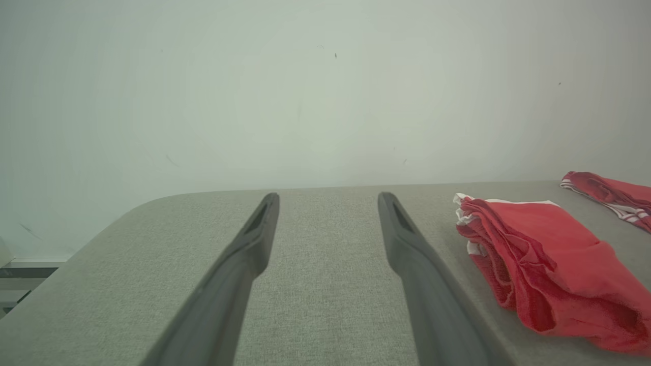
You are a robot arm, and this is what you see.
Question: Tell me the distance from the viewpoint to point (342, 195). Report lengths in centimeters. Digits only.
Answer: 44.7

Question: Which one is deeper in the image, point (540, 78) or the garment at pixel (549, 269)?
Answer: point (540, 78)

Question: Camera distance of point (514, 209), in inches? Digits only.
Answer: 10.6

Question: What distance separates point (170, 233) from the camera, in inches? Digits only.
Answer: 14.2

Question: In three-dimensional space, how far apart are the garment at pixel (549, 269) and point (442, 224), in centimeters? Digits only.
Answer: 16.6

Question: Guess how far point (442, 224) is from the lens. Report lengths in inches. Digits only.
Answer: 13.9

